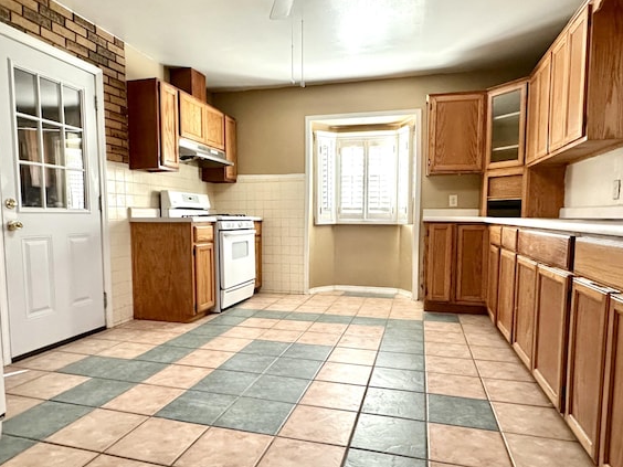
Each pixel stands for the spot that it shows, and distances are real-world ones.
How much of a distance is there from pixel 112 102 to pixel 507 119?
3.59 meters

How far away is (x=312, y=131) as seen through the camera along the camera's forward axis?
4.67 meters

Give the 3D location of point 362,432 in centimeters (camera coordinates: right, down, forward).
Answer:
(22, 86, 162)

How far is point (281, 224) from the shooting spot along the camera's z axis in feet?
15.5

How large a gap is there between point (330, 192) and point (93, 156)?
273cm

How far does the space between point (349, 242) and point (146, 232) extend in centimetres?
255

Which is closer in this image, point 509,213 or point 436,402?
point 436,402

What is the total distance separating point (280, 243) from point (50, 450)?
341 cm

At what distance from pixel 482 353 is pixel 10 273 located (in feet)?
10.3

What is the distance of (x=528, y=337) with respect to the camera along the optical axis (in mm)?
2163

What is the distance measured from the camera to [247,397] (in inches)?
75.8

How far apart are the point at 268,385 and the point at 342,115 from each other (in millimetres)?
3315

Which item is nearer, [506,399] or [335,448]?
[335,448]

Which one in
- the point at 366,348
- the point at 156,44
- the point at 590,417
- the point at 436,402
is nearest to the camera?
the point at 590,417

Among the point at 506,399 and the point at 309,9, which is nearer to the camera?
the point at 506,399

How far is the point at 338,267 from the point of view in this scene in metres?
5.07

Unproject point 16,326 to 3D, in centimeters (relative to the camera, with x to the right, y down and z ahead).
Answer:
(-191, 60, 242)

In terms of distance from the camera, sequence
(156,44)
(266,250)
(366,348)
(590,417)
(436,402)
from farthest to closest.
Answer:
(266,250), (156,44), (366,348), (436,402), (590,417)

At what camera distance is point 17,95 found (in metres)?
2.48

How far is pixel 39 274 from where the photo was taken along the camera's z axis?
259cm

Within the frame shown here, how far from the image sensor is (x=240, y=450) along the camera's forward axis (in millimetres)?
1477

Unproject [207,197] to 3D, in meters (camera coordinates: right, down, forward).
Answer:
(-1.25, -0.43, 4.56)

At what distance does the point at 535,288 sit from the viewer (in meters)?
2.07
